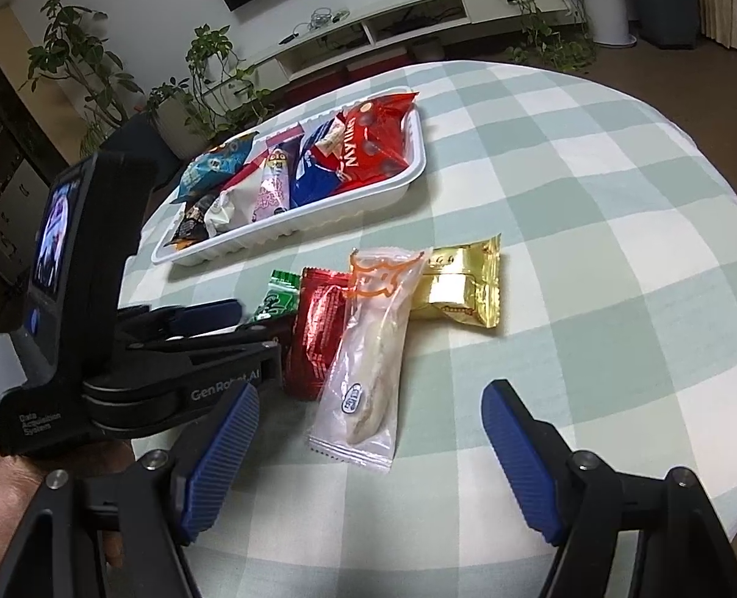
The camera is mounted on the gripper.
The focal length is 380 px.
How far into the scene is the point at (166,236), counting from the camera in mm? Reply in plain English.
342 mm from the camera.
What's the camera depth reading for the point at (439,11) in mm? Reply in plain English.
Looks like 1469 mm.
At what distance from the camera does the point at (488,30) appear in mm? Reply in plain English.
Somewhere near 1575 mm.
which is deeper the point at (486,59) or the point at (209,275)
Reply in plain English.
The more distant is the point at (486,59).
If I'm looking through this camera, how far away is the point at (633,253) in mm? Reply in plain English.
Roughly 164 mm.
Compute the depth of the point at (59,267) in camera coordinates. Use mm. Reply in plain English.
About 90 mm from the camera.
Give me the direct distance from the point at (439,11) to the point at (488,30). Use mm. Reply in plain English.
approx 312 mm
